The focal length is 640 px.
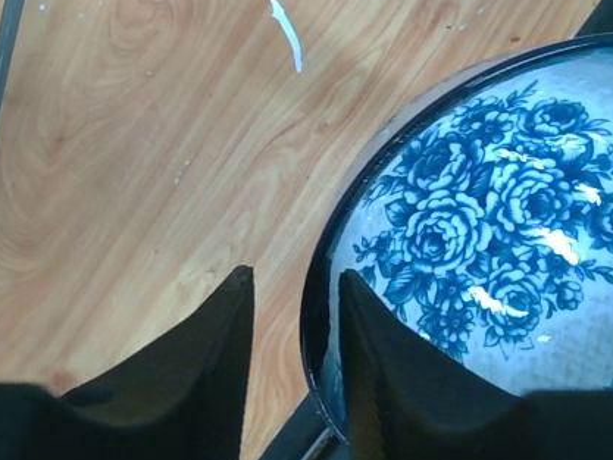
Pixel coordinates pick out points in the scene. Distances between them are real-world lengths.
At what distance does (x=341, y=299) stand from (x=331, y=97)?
168mm

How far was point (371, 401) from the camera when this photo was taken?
8.4 cm

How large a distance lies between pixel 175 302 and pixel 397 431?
263 mm

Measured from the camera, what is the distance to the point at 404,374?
8.3 cm

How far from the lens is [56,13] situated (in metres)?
0.255

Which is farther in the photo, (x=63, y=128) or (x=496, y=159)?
(x=63, y=128)

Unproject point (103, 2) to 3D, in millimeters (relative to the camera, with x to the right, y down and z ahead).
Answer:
(-84, -94, 255)

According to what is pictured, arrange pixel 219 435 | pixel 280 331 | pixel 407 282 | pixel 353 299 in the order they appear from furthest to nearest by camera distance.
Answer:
pixel 280 331 > pixel 407 282 > pixel 353 299 > pixel 219 435

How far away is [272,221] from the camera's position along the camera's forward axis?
0.996 ft

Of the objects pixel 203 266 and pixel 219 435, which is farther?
pixel 203 266

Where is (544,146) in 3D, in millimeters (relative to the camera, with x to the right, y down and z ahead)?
(59, -21, 158)

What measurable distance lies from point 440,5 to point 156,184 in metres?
0.149

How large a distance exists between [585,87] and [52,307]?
262mm

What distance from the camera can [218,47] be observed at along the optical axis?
26.8 centimetres

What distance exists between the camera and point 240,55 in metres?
0.270

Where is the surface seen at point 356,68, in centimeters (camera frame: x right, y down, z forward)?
(2.2, -7.2, 27.8)

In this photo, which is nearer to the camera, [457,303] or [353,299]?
[353,299]

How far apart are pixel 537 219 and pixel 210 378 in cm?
11.5

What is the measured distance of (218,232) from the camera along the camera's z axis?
30.3 centimetres

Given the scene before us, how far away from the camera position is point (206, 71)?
27.2 centimetres

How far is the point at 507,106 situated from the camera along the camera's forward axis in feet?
0.477

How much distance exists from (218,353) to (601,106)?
107 millimetres

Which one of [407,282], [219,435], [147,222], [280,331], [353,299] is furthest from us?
[280,331]
